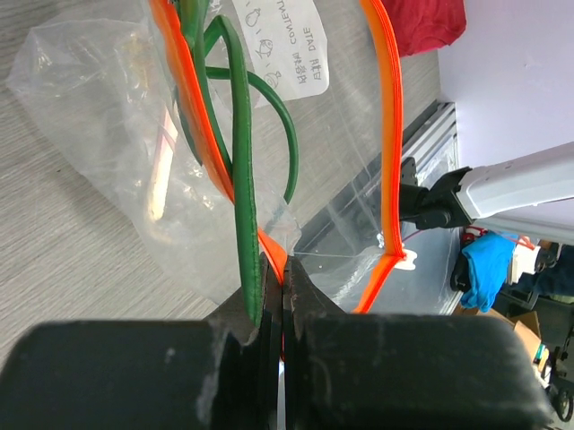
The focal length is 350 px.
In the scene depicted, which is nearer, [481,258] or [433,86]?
[433,86]

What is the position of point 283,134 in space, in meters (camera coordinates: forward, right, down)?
(0.419, -0.005, -0.098)

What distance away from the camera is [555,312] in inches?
113.35

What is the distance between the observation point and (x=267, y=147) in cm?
40.5

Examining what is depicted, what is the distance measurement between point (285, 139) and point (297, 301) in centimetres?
35.1

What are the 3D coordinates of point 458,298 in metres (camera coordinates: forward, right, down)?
(1.032, 0.504, 0.241)

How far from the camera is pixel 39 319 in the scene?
0.272m

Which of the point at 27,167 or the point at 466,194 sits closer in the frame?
the point at 27,167

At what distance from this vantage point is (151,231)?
1.061 ft

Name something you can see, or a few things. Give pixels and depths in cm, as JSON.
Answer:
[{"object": "green stalk", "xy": [242, 170], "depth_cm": 10.7}]

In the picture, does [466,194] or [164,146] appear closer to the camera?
[164,146]

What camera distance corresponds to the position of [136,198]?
1.010 feet

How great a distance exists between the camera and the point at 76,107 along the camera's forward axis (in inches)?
10.37

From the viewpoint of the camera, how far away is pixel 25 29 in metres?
0.234

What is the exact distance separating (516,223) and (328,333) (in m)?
0.910

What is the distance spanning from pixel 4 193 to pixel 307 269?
0.354 metres

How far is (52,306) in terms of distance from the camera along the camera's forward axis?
0.908 feet

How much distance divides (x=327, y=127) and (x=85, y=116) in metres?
0.297
